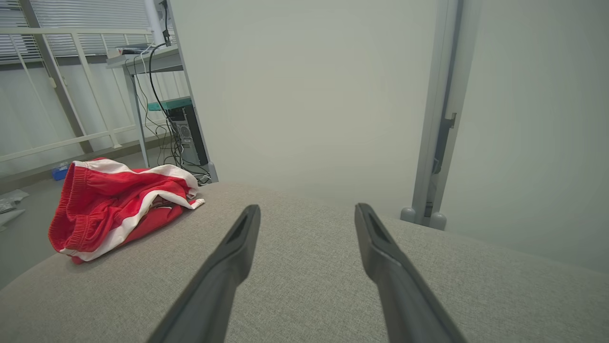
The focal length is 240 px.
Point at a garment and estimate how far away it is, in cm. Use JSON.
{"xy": [121, 201], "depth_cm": 40.3}
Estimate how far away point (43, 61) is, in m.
2.017
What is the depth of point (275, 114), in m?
0.814
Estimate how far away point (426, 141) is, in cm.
57.1
